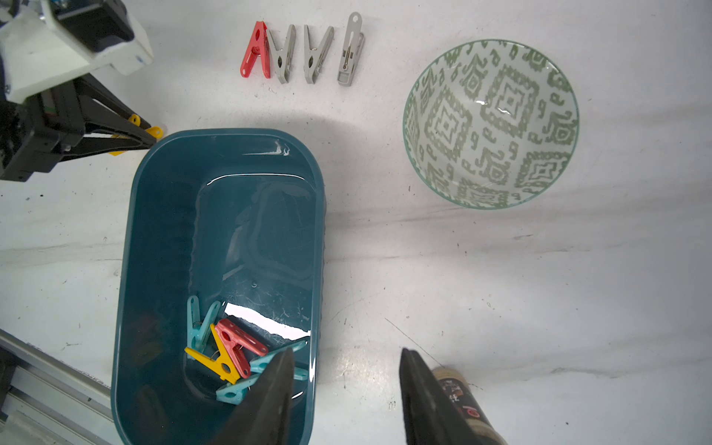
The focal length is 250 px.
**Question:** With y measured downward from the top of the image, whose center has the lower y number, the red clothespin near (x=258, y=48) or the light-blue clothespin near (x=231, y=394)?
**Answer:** the red clothespin

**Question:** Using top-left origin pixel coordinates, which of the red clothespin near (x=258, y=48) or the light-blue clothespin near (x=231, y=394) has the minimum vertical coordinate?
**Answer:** the red clothespin

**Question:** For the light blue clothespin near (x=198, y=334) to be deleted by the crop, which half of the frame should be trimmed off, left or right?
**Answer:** left

